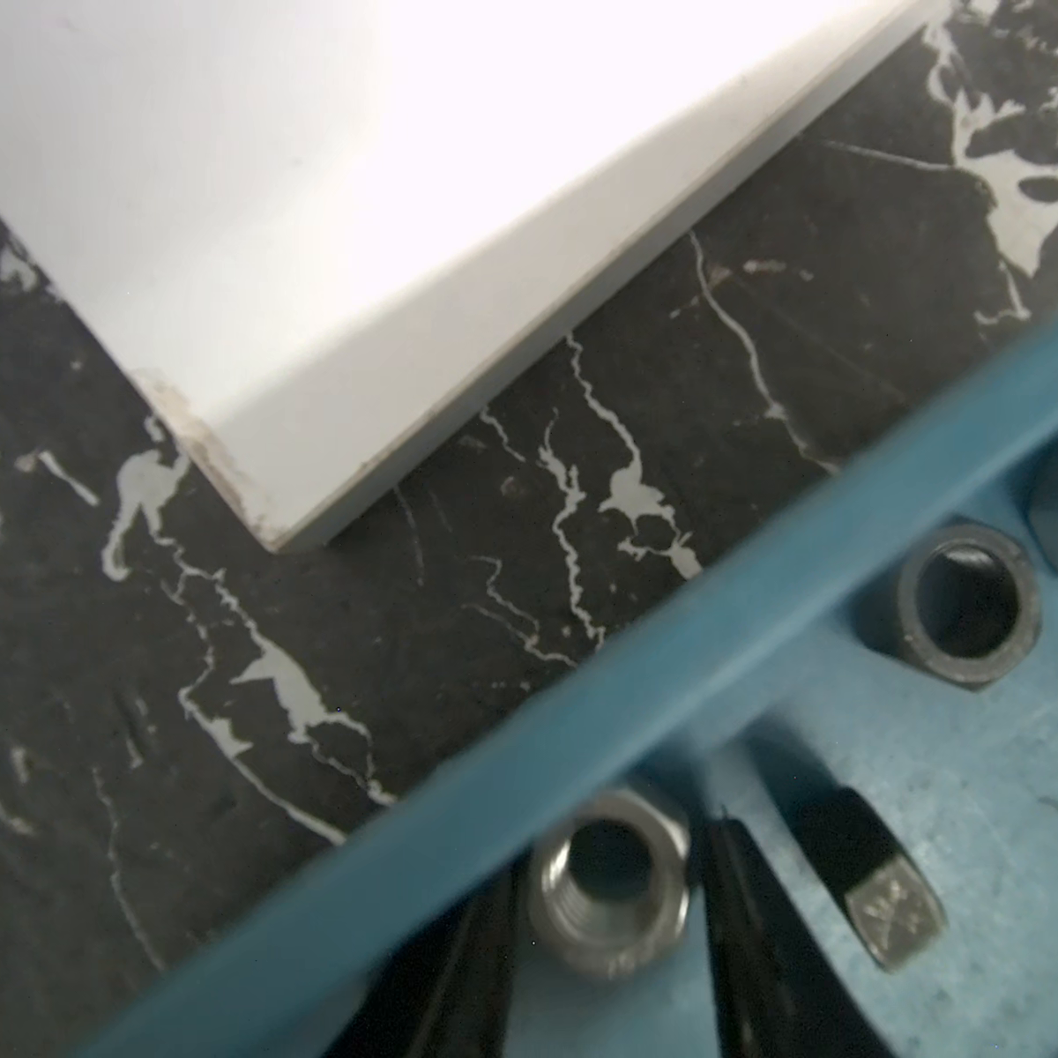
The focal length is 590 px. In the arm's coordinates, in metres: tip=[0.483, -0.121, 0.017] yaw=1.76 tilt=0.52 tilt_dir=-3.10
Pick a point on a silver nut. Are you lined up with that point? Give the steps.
Silver nut: pixel (609, 884)
Spot straight below the gripper: (615, 838)
Gap right in the image ~ -0.001 m
Gap up in the image ~ -0.007 m
Image right, in the arm's axes = (cos(yaw), sin(yaw)) = (cos(1.76), sin(1.76)) = (-0.188, 0.982)
Image up, in the arm's axes = (-sin(yaw), cos(yaw)) = (-0.982, -0.188)
Move = gap right * image right + gap up * image up = -0.001 * (-0.188, 0.982) + (-0.007) * (-0.982, -0.188) = (0.007, 0.000) m
New position = tip + move = (0.483, -0.121) + (0.007, 0.000) = (0.490, -0.121) m
Length of the move = sqrt(0.007**2 + 0.000**2) = 0.007 m
Lined up (within 0.02 m)? 0.007 < 0.02, so yes
